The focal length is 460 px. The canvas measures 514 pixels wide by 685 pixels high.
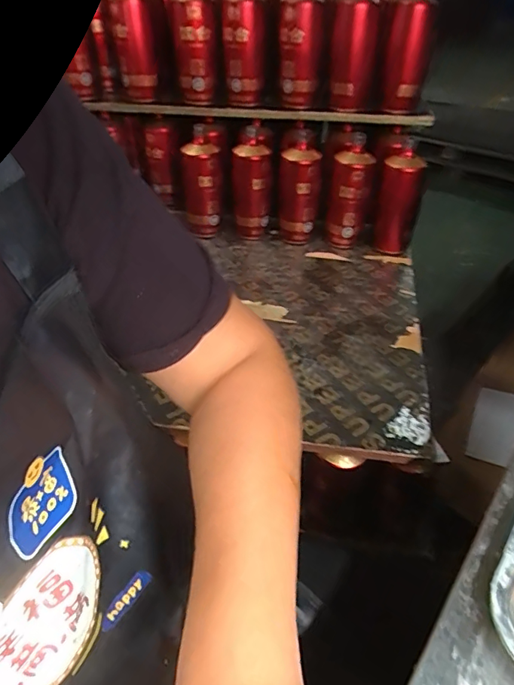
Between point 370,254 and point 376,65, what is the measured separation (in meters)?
0.383

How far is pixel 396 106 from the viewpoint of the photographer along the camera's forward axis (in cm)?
91.5

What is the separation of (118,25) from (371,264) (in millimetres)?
685

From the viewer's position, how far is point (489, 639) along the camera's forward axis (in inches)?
10.21

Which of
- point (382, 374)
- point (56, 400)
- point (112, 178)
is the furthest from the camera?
point (382, 374)

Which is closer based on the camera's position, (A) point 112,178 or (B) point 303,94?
(A) point 112,178

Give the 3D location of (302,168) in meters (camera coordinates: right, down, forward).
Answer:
(0.088, -0.333, 0.880)

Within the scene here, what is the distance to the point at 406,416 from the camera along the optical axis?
0.581 metres

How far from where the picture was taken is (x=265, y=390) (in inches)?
11.62

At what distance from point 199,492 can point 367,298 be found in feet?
1.984

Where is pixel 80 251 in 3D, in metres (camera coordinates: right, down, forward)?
(-0.082, -0.043, 0.216)

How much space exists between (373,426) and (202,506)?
356 millimetres

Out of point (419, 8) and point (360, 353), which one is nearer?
point (360, 353)

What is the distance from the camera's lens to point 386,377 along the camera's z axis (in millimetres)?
632

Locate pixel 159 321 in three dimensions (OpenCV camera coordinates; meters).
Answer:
(-0.055, -0.012, 0.262)

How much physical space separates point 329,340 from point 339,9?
0.629 m

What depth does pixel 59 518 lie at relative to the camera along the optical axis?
20.7 cm

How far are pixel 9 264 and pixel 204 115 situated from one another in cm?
89.2

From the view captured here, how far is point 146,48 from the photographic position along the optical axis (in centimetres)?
92.5

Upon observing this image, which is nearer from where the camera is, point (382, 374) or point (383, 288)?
point (382, 374)

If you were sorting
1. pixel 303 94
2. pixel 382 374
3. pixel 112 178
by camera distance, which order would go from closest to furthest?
pixel 112 178
pixel 382 374
pixel 303 94

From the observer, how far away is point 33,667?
0.218 meters

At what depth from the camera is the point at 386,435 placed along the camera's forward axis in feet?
1.825
